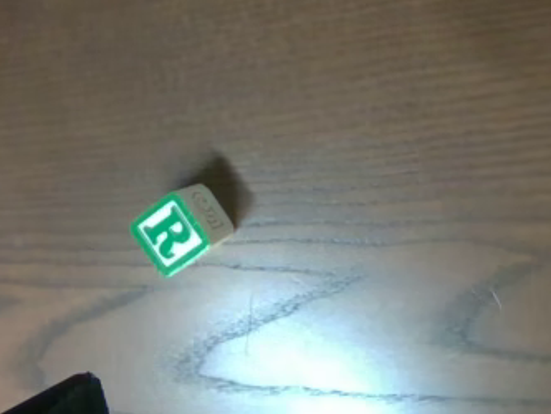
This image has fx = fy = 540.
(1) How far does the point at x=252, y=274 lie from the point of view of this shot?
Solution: 0.273 metres
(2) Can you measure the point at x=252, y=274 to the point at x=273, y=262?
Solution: 0.013 metres
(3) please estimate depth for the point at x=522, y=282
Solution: 0.234 metres
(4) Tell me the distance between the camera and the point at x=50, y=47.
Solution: 0.285 metres
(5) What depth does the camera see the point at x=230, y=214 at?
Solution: 0.271 metres
